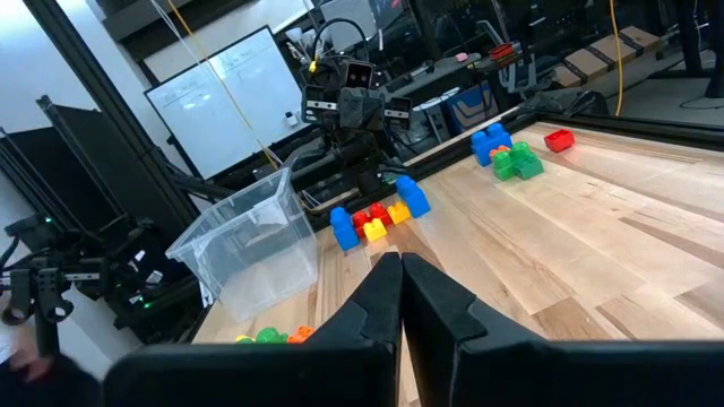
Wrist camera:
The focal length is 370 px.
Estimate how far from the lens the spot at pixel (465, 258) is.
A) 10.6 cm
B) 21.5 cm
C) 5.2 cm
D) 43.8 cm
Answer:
D
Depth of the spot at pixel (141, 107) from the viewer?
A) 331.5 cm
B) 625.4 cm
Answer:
A
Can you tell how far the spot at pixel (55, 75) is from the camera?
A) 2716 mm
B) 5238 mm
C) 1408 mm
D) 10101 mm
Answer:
A
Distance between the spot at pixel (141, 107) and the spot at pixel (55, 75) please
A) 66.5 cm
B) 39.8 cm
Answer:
A
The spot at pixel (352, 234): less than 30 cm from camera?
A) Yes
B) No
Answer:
B
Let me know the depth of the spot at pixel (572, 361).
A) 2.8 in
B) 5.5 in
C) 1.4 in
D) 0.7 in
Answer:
C
